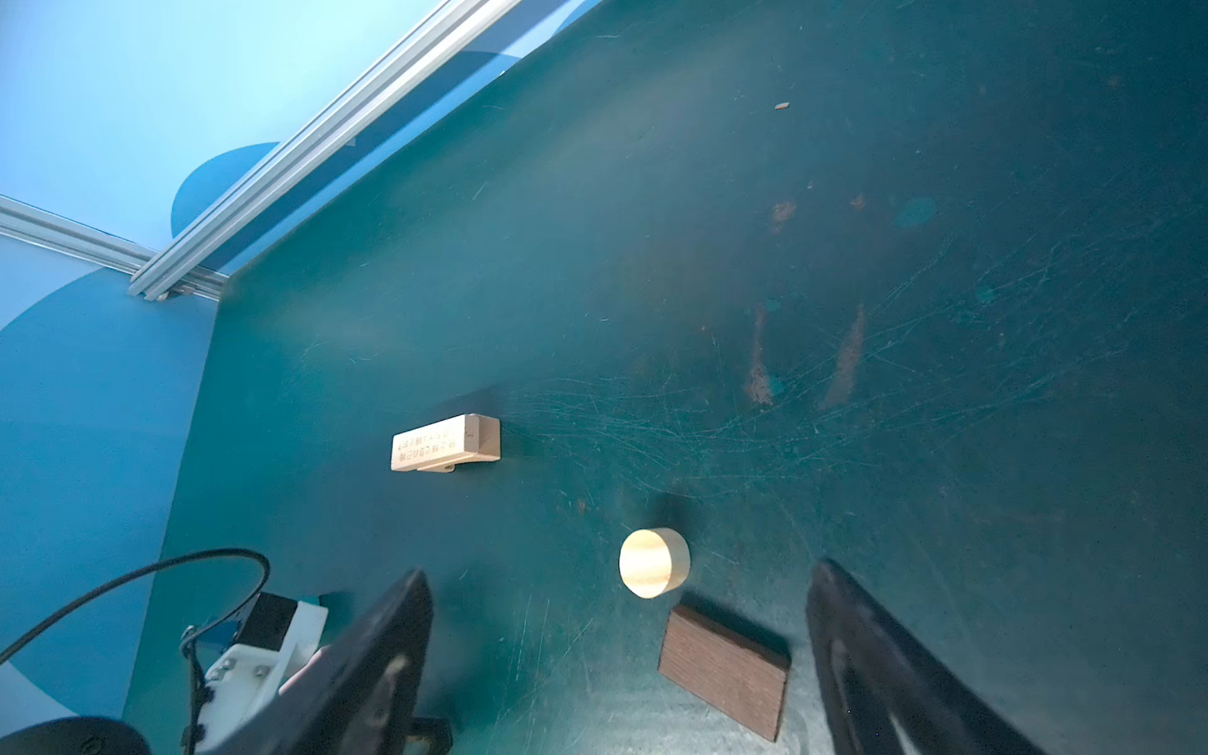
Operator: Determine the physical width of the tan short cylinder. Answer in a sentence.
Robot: The width across the tan short cylinder works out to 39 mm.
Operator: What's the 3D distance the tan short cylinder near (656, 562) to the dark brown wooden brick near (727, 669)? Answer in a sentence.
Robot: A string stretched from the tan short cylinder near (656, 562) to the dark brown wooden brick near (727, 669) would measure 55 mm.
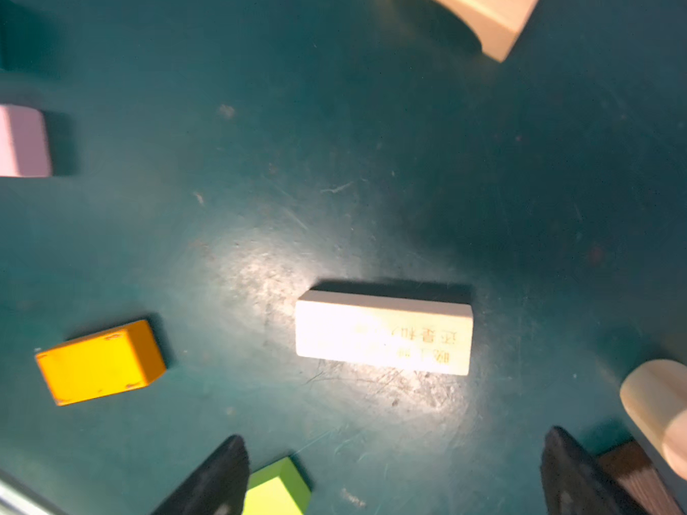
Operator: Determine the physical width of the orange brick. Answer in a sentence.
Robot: The width across the orange brick works out to 30 mm.
